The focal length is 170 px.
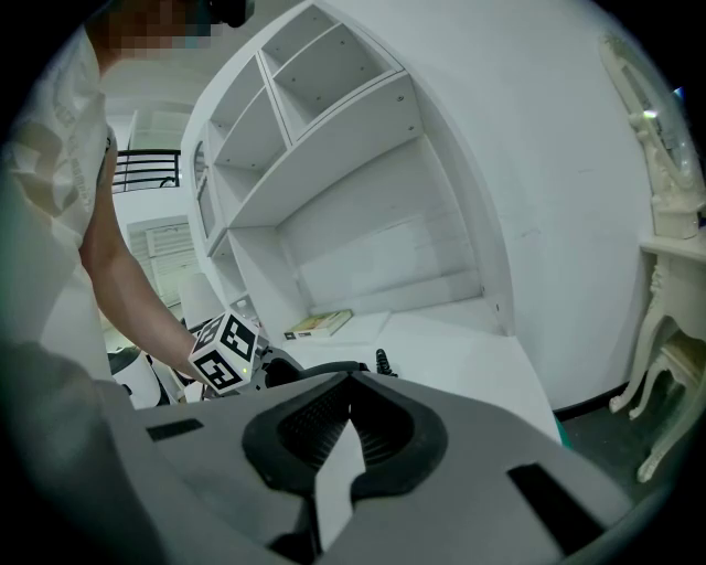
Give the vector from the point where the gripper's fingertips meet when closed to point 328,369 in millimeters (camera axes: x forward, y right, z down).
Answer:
(137, -33, 76)

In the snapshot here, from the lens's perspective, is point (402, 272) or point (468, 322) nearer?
point (468, 322)

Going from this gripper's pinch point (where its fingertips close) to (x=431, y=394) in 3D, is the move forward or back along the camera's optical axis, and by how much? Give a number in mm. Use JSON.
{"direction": "back", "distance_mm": 33}

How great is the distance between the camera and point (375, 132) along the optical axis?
0.328m

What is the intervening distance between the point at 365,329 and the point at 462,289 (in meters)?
0.302

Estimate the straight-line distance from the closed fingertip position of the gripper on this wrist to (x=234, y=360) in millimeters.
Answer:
147

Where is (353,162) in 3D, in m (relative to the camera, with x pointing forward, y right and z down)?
(0.445, 0.000, -0.382)

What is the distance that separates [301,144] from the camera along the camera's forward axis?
29.3cm

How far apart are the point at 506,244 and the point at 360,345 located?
371 millimetres

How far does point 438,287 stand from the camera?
45.9cm

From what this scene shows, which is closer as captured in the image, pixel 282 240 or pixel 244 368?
pixel 244 368

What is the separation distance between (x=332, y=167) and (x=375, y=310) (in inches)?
19.07

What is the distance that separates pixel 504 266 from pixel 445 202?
0.291 metres

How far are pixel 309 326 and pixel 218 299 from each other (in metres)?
0.352

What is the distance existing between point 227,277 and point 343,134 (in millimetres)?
781

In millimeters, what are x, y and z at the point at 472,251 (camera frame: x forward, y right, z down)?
(399, 329, -99)

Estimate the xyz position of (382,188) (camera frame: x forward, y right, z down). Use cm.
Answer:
(47.4, 9.0, -30.9)

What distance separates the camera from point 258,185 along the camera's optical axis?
0.378m

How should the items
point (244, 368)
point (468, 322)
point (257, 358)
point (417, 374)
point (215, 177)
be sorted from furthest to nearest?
1. point (215, 177)
2. point (468, 322)
3. point (417, 374)
4. point (257, 358)
5. point (244, 368)

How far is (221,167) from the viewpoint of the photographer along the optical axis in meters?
0.498

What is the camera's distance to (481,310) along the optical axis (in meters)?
0.337

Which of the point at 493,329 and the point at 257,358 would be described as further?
the point at 493,329

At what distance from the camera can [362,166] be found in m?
0.478

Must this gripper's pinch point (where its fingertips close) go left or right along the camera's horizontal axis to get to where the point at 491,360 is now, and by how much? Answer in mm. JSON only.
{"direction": "right", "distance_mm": 218}

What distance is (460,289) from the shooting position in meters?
0.428

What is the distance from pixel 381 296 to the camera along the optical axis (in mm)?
557

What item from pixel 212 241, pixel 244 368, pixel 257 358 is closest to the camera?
pixel 244 368
